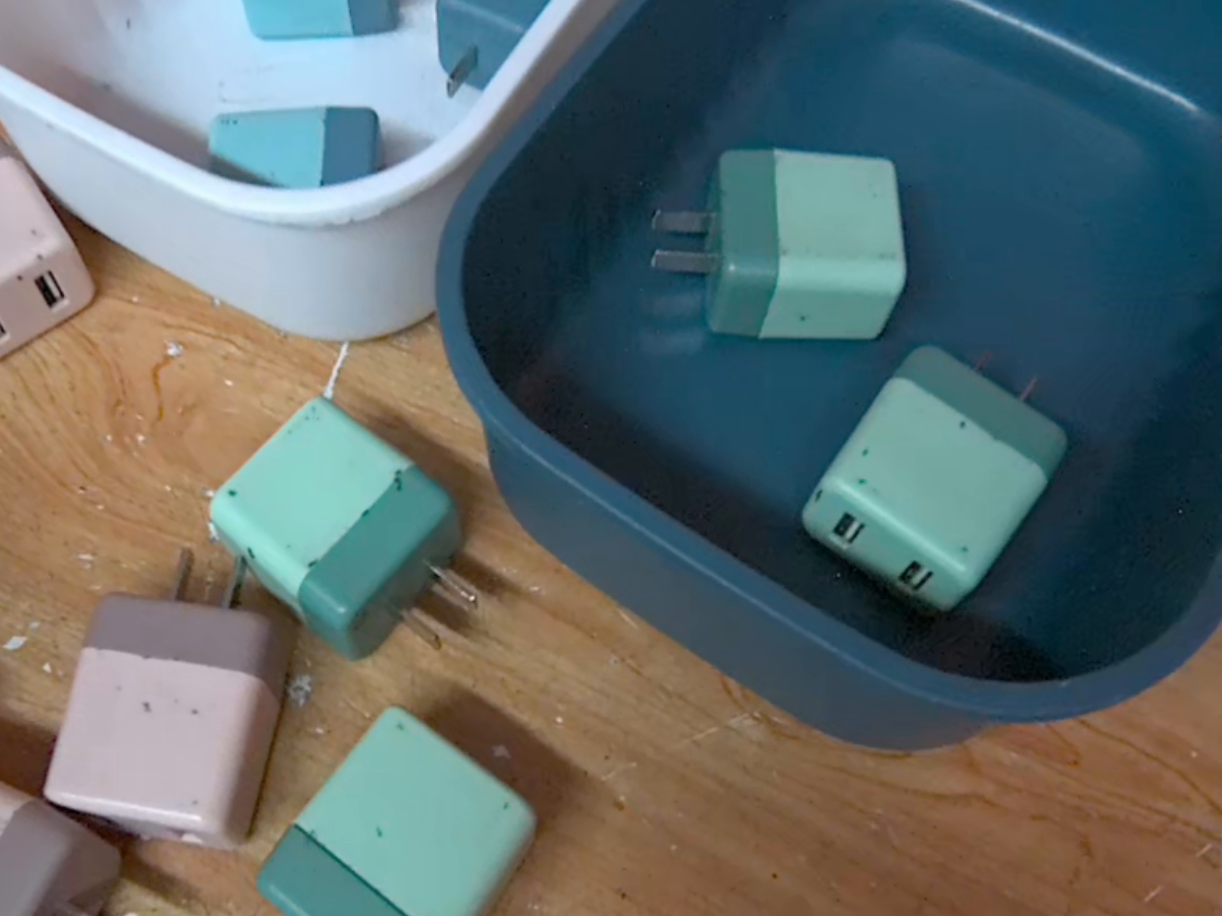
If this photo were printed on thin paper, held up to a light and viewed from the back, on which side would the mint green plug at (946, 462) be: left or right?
Left
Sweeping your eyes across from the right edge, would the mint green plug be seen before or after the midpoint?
Before
